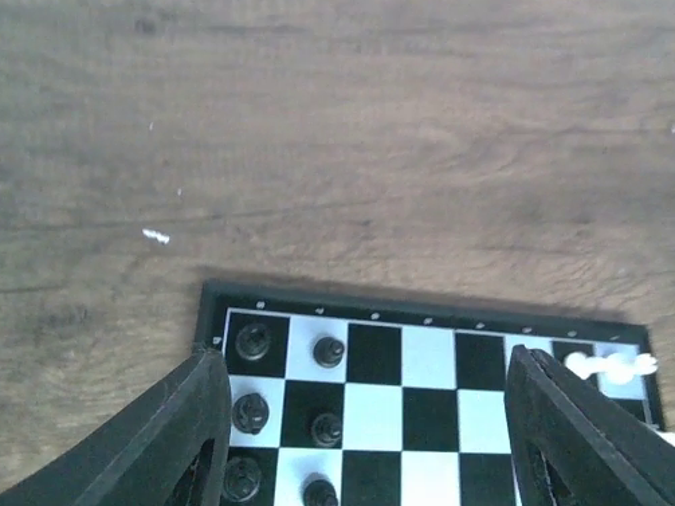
(1) How far across, left or right, is the black pawn at (329,350) from the jaws? Round it.
Solution: Left by 0.02 m
(2) In the wrist camera image, what side-to-side and up-down translation aligns the tool tip with the board at (412,388)? Round it.
Solution: Right by 0.02 m, down by 0.14 m
(3) Along the gripper's forward direction, how far do the fingertips have left to the black pawn at (329,350)? Round it.
Solution: 0.14 m
(4) How much distance separates the camera from the board at (412,388)? Round it.
Solution: 0.28 m
